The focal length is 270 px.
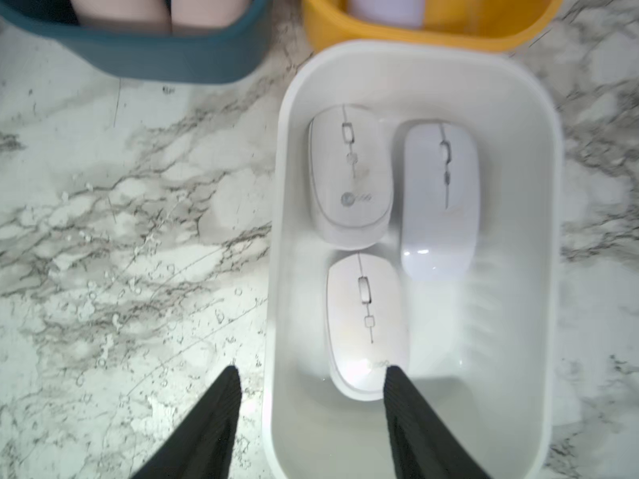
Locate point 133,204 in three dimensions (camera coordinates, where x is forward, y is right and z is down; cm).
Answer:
(20.2, -14.2, -2.5)

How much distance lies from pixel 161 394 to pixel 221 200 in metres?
0.145

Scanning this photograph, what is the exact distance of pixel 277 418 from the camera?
0.154 m

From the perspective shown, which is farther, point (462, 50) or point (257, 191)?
point (257, 191)

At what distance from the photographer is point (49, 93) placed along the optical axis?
0.647 feet

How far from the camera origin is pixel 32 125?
0.196 meters

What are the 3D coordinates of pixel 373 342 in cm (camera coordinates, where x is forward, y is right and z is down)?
(18.6, 3.7, 6.6)

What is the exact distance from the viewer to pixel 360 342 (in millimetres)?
186

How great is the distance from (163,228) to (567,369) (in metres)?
0.347

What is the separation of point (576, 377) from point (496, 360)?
0.314ft

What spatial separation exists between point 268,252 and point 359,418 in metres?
0.141

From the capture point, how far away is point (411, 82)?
17.2cm

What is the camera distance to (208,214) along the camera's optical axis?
0.207 meters

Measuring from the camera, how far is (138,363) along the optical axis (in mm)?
202

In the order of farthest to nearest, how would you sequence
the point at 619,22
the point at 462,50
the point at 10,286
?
1. the point at 619,22
2. the point at 10,286
3. the point at 462,50

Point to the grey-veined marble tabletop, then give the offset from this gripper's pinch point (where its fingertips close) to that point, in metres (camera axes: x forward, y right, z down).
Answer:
[105,248], offset (0.104, -0.161, -0.043)

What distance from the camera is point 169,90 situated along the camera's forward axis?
20.4 centimetres

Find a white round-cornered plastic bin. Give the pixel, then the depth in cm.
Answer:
[521, 331], 18.4 cm

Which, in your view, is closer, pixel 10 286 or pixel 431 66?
pixel 431 66
